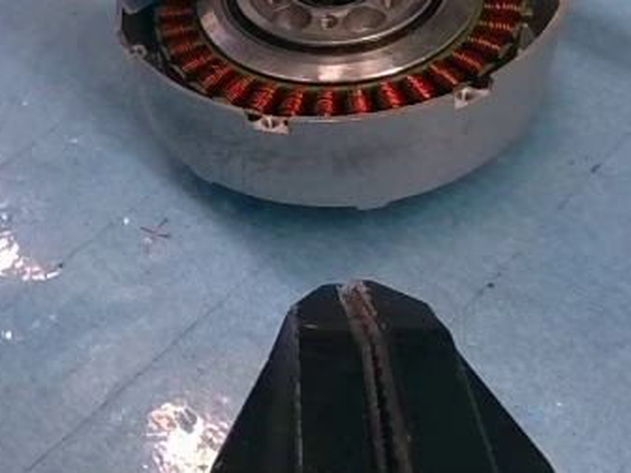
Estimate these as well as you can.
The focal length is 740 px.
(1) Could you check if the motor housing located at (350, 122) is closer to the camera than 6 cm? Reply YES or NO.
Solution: NO
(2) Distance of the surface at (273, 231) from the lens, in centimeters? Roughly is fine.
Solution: 16 cm
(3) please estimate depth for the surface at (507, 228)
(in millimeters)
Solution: 159 mm
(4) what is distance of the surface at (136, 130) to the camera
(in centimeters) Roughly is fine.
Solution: 18 cm
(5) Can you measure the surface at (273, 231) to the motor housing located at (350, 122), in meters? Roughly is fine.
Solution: 0.04 m
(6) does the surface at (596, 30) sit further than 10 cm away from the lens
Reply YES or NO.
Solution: YES
